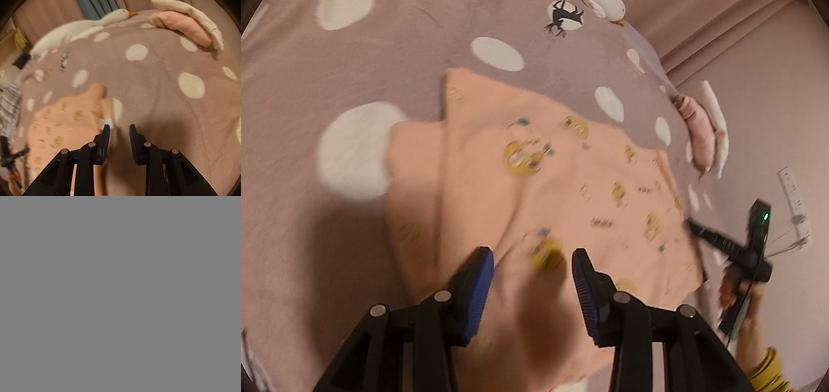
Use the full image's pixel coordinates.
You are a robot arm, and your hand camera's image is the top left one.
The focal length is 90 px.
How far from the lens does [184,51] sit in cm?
18.4

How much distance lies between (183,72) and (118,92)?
15.4cm

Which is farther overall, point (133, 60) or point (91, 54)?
point (91, 54)

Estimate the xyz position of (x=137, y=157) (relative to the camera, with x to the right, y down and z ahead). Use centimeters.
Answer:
(1.5, 4.5, 6.8)

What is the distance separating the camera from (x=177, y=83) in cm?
15.5

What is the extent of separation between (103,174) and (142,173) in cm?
6.0

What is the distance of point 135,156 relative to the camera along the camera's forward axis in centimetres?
7.0

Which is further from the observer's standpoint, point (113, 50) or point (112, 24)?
point (112, 24)

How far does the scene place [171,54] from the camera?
0.192 metres

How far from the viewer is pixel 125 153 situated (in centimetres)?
12.4

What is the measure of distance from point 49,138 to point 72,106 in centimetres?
11.4

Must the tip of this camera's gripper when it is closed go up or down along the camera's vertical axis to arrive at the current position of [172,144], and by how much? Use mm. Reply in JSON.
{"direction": "down", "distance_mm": 21}

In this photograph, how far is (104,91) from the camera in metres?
0.209

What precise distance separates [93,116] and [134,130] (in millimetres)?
102

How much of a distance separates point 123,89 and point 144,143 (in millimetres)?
131

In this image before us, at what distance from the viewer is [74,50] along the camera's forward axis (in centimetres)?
31.4

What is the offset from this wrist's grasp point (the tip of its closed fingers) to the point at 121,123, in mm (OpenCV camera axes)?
(1, -5, 22)

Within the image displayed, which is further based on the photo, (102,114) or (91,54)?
(91,54)

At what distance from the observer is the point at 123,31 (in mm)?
266

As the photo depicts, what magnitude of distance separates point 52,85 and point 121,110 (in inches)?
14.41

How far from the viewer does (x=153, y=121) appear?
0.444ft

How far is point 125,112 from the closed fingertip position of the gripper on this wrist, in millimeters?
37

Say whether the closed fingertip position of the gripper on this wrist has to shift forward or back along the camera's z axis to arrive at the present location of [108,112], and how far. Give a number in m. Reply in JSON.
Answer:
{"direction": "forward", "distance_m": 0.041}

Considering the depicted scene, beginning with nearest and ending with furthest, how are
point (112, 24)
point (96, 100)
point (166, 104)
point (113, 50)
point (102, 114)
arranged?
1. point (166, 104)
2. point (102, 114)
3. point (96, 100)
4. point (113, 50)
5. point (112, 24)

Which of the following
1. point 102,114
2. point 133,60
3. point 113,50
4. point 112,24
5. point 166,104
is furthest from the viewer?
point 112,24

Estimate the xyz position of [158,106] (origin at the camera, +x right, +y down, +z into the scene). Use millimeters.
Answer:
(64, 5, 145)

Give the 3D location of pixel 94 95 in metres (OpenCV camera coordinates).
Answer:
(-0.058, -0.020, 0.211)
